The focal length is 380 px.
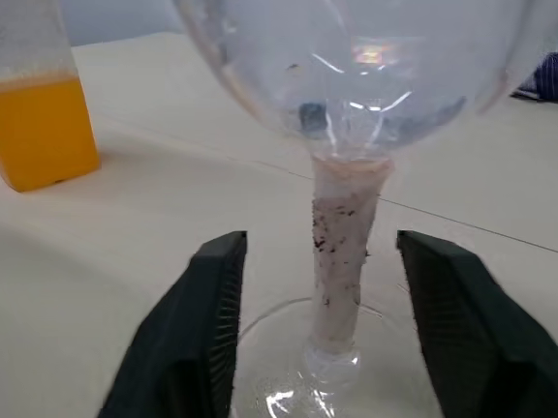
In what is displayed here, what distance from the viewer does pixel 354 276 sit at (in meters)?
0.10

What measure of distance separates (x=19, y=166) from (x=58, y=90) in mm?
53

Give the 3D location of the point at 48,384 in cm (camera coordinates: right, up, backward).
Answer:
(-7.6, -5.8, -12.6)

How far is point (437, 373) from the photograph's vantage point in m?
0.08

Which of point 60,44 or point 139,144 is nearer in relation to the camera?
point 60,44

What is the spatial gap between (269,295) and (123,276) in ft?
0.22

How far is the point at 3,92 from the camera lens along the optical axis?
21.8 cm

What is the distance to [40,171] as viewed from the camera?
0.793ft

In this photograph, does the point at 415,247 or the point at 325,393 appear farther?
the point at 325,393

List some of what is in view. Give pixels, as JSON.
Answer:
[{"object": "translucent orange-yellow drink", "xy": [37, 129]}]

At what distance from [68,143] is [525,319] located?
0.866 feet

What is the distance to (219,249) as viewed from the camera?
0.09 meters

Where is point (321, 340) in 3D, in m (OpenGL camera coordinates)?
(0.013, -0.041, -0.118)

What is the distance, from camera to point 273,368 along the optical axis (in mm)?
130

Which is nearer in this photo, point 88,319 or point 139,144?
point 88,319

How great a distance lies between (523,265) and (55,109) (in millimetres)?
277

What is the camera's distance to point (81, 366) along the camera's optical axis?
0.13 meters

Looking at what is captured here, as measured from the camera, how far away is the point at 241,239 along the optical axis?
9.6 centimetres
